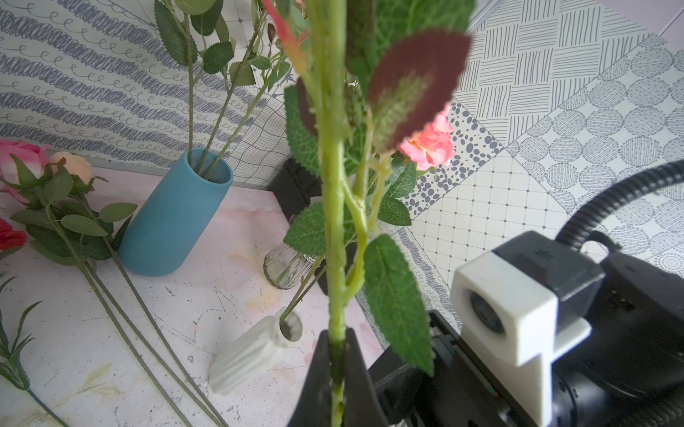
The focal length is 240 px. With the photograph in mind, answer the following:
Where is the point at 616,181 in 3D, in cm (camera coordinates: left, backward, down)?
(-62.3, -53.4, -5.5)

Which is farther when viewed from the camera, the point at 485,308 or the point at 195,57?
the point at 195,57

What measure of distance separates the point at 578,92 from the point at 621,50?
102 mm

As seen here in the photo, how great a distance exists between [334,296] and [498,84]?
82.0 centimetres

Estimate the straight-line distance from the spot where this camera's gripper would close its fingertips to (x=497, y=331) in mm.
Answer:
65

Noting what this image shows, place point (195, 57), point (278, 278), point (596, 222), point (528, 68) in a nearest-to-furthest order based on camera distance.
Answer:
1. point (596, 222)
2. point (195, 57)
3. point (278, 278)
4. point (528, 68)

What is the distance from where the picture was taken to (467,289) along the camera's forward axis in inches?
4.17

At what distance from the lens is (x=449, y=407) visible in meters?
0.14

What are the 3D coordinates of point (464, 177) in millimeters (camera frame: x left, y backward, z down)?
(-374, -702, -83)

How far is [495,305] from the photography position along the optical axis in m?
0.09

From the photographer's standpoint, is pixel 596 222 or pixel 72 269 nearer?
pixel 596 222

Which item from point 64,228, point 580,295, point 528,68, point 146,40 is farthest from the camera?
point 528,68

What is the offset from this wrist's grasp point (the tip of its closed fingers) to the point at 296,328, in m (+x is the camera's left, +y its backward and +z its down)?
(0.058, -0.249, 0.113)

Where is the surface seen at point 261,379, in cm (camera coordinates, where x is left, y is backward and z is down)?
(13.8, -43.6, 29.3)

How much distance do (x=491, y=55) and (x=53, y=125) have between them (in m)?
0.99

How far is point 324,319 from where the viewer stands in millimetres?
640

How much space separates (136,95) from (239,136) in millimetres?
217

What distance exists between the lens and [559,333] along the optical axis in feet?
0.29

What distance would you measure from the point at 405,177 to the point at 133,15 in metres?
0.44

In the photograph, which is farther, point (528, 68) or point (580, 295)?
point (528, 68)

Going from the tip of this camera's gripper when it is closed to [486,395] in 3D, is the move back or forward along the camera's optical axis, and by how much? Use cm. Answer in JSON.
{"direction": "forward", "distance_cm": 3.1}

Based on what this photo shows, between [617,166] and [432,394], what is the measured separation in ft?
2.34

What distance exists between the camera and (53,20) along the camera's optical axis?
310mm

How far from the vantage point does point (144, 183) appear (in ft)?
1.63

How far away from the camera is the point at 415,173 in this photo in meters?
0.25

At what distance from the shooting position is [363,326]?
745mm

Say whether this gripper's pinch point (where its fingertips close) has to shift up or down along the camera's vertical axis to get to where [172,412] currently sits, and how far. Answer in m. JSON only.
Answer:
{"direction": "down", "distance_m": 0.213}
